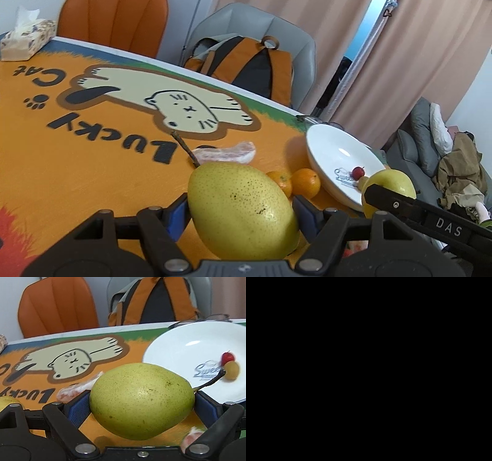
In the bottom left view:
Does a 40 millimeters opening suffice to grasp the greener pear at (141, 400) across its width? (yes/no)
No.
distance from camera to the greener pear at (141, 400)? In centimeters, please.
Roughly 10.9 centimeters.
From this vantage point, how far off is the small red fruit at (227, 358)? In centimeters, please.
The camera is 27.9 centimeters from the small red fruit at (227, 358).
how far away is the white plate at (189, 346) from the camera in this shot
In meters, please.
The camera is 0.342 meters from the white plate at (189, 346).
